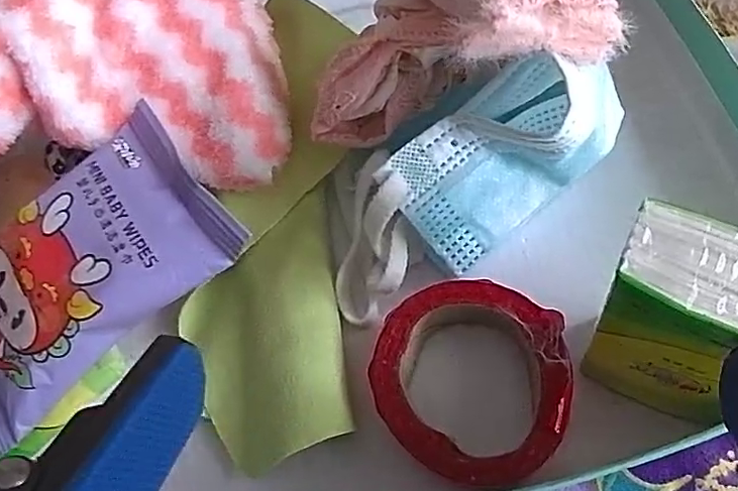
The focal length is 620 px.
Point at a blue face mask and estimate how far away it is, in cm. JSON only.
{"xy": [537, 128], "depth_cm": 15.4}
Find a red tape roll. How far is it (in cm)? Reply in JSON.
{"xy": [414, 320], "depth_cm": 16.3}
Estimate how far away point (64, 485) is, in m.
0.062
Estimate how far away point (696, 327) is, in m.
0.112
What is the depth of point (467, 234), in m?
0.174
